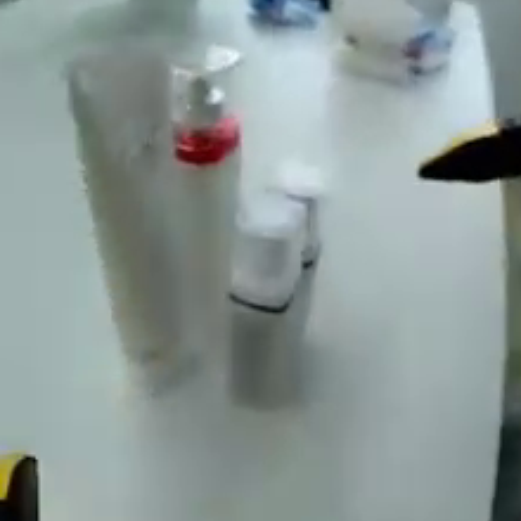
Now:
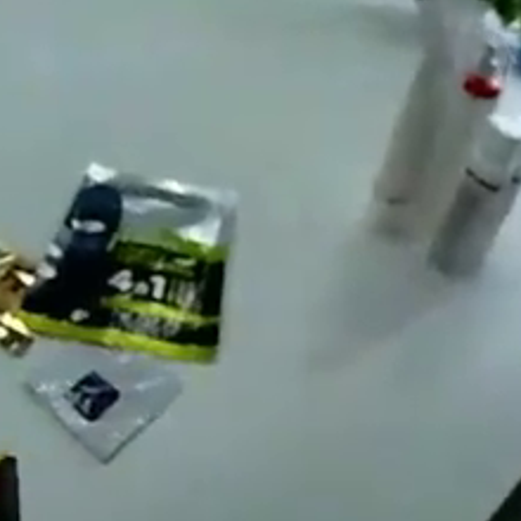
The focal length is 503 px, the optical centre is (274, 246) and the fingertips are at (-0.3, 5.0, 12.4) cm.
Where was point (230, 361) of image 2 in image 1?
out of view
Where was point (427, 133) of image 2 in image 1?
[154, 258]
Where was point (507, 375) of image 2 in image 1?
[399, 516]
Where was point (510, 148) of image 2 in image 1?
[280, 250]
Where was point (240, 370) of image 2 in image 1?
out of view
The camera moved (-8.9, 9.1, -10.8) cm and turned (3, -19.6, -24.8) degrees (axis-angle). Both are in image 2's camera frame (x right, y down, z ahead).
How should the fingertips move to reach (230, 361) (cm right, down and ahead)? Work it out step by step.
In image 1: out of view, so can't triangulate
Estimated depth: about 27.2 cm
Right of the camera: about -2.4 cm
Down from the camera: about 6.4 cm
From the fingertips = (right, down, depth) - fingertips = (-2.4, 6.4, 27.2) - (-0.3, 5.0, 12.4) = (-2.1, 1.4, 14.8) cm
Would the fingertips close on that exact spot? no
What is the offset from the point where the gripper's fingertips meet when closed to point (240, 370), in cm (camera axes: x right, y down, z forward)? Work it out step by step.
In image 1: out of view, so can't triangulate
Estimated depth: about 26.8 cm
Right of the camera: about -1.8 cm
Down from the camera: about 6.8 cm
From the fingertips = (right, down, depth) - fingertips = (-1.8, 6.8, 26.8) - (-0.3, 5.0, 12.4) = (-1.5, 1.8, 14.4) cm
Would the fingertips close on that exact spot? no
